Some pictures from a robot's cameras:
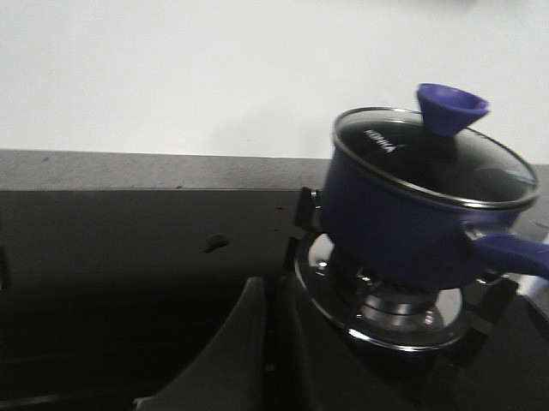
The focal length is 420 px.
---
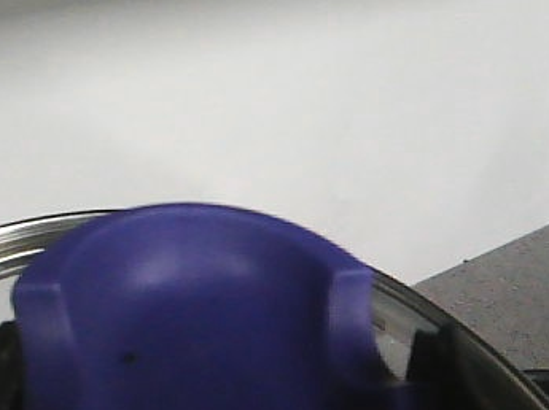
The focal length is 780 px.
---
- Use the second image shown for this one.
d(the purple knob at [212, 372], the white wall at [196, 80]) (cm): 29.0
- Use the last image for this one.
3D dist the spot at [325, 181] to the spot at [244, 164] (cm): 6.8
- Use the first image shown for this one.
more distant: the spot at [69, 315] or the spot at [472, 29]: spot at [472, 29]
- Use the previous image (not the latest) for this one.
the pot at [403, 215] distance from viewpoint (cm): 30.0
